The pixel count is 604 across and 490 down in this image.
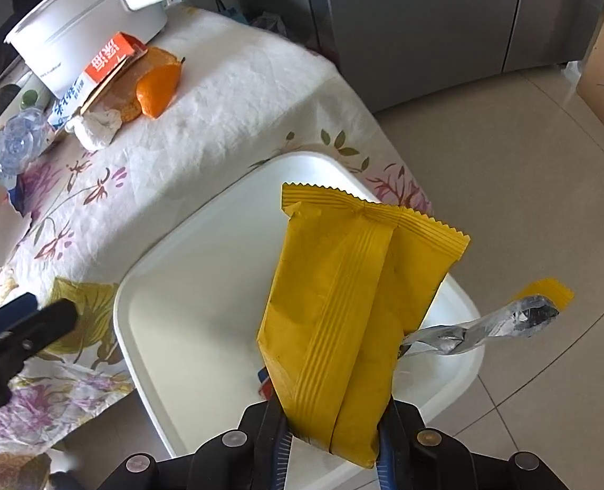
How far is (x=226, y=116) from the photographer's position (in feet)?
0.758

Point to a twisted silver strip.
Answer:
(482,327)

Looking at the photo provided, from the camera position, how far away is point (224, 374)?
0.342 metres

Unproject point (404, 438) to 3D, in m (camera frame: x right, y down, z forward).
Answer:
(0.027, 0.050, 0.071)

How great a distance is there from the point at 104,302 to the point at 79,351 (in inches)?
2.79

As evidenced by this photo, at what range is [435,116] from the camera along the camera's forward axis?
1.906 feet

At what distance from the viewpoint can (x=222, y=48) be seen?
0.298 metres

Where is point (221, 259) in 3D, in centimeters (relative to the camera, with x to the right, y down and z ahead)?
(-7.6, 1.2, 30.1)

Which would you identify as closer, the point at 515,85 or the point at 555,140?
the point at 555,140

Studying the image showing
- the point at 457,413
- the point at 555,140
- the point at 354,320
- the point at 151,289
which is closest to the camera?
the point at 354,320

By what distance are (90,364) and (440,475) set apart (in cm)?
33.6

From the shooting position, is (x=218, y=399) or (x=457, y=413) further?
(x=457, y=413)

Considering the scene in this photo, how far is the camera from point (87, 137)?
0.808ft

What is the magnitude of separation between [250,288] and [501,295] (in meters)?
0.358

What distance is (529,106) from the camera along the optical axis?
0.564 metres

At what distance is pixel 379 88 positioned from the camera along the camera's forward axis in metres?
0.507

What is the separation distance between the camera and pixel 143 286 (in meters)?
0.255

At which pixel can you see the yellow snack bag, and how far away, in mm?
[356, 309], 94 mm

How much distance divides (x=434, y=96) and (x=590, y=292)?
19.45 inches
